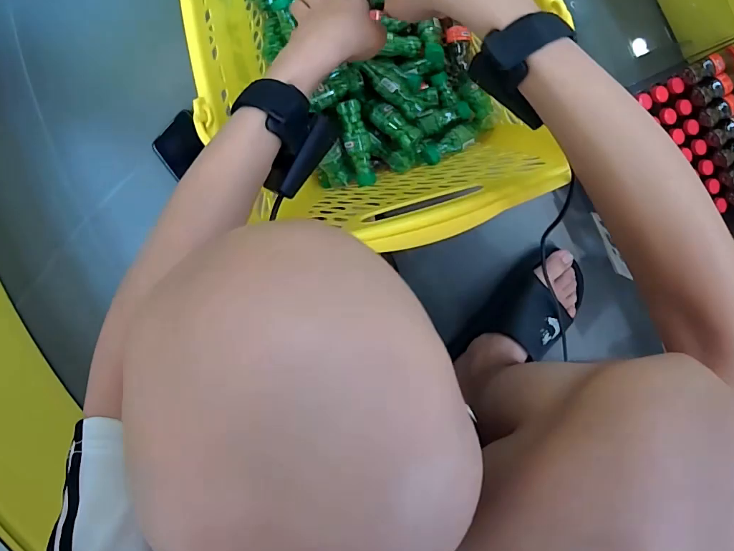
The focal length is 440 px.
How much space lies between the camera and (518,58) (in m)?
0.216

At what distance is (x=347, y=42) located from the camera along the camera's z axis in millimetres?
296

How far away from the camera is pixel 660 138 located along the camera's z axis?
19.7cm

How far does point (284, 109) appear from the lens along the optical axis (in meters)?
0.263

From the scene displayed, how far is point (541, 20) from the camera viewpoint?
215mm

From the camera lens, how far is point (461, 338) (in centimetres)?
60.1

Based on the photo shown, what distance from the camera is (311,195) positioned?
1.658 ft

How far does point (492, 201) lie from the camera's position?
0.337 metres

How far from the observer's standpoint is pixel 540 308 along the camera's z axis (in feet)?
1.790
